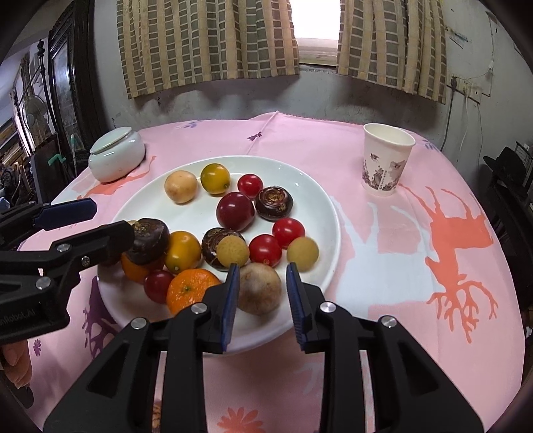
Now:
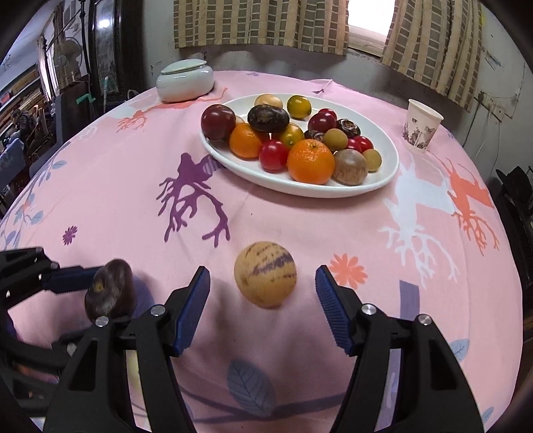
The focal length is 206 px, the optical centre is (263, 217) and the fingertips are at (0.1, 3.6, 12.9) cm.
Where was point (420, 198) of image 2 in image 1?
[380, 293]
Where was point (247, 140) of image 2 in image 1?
[134, 270]
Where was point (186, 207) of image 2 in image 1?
[96, 349]
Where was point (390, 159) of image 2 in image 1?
[331, 243]
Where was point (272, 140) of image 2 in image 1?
[159, 264]
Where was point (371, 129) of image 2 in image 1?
[310, 192]
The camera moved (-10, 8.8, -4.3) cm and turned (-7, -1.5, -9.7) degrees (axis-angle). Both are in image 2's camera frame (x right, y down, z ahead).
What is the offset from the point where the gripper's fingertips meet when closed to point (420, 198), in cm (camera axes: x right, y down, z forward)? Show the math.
In image 1: (380, 293)
Lens distortion: too large to triangulate
Estimated depth ≈ 20.0 cm
Right of the camera ≈ 19.6 cm
Down from the camera ≈ -2.5 cm
Offset = (right, down, depth) - fingertips = (19.6, -2.5, 20.0) - (0.1, 3.6, 12.9) = (19.5, -6.1, 7.1) cm
Between the fingers? no
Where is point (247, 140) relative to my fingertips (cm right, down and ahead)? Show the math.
In image 1: (134, 270)
Lens distortion: too large to triangulate
Estimated depth ≈ 20.3 cm
Right of the camera ≈ -1.7 cm
Down from the camera ≈ -8.0 cm
Offset = (right, down, depth) - fingertips = (-1.7, -8.0, 20.3) - (0.1, 3.6, 12.9) = (-1.8, -11.6, 7.4) cm
Between the fingers? no
